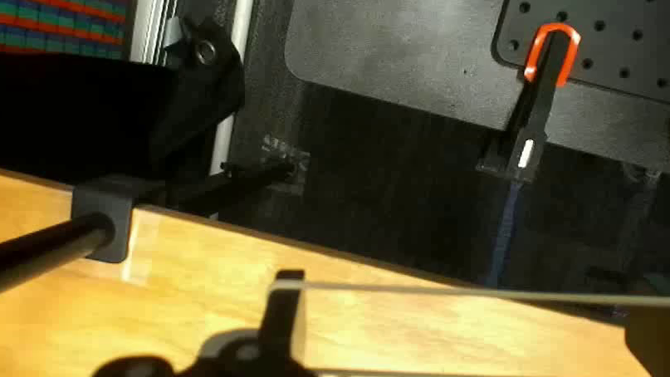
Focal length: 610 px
I want to know how far the surface at (x=233, y=306) is from the camera. Answer in cm. Format: JSON

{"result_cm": 47.0}

The surface at (x=251, y=164) nearer to the lens than the surface at (x=558, y=8)? Format: JSON

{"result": false}

Determine the additional camera distance of the surface at (x=46, y=7) over the surface at (x=446, y=298). Answer in cm. Format: JSON

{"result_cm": 50.9}

Find the distance between the surface at (x=173, y=174) and the camera. Answer in cm. Format: JSON

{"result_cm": 139.4}

What's the range from the camera to the surface at (x=610, y=193) (cm)? Format: JSON

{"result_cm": 127.5}

